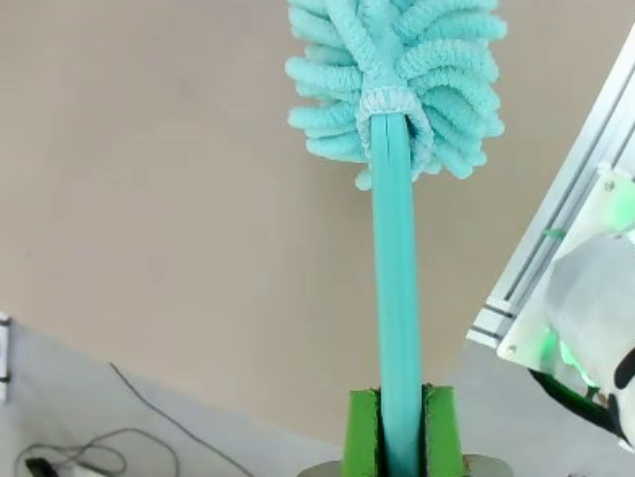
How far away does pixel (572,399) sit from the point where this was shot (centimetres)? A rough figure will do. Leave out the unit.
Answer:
61
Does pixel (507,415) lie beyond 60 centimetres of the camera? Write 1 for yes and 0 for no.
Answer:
1
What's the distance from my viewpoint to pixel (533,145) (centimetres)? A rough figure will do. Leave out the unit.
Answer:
41
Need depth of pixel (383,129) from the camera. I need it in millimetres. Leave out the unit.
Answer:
143
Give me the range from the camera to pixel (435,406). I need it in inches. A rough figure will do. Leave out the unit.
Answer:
5
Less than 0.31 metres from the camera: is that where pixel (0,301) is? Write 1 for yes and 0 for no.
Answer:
0
